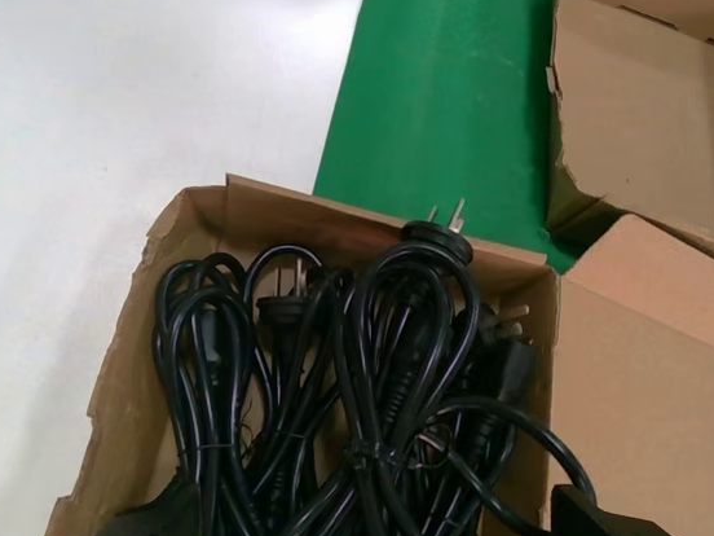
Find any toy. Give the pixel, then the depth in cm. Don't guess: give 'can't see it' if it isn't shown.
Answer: can't see it
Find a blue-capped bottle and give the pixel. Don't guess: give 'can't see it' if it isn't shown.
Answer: can't see it
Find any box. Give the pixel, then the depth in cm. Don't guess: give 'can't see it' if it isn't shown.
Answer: (129, 387), 23.4 centimetres
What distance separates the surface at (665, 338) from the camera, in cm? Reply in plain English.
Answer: From the lens, the surface at (665, 338) is about 30.9 centimetres away.
